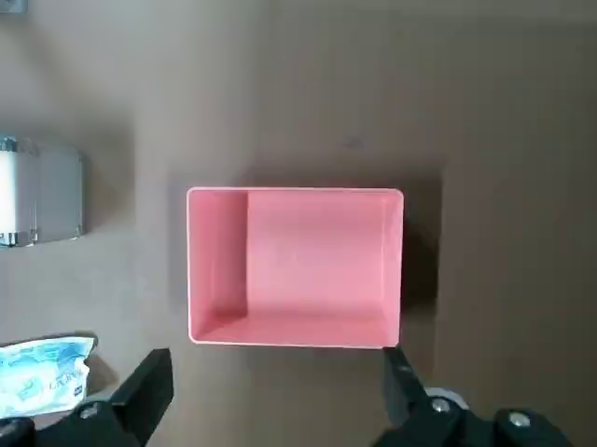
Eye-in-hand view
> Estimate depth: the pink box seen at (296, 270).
56.3 cm
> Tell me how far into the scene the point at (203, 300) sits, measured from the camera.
51.5 cm
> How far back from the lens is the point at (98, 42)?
54.1 cm
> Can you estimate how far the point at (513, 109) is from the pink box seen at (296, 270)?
40.1 cm
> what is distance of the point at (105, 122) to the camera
54.8 cm
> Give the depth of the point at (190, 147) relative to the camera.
54.4 cm
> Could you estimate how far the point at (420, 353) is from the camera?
55.6 cm
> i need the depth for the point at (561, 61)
51.9 cm
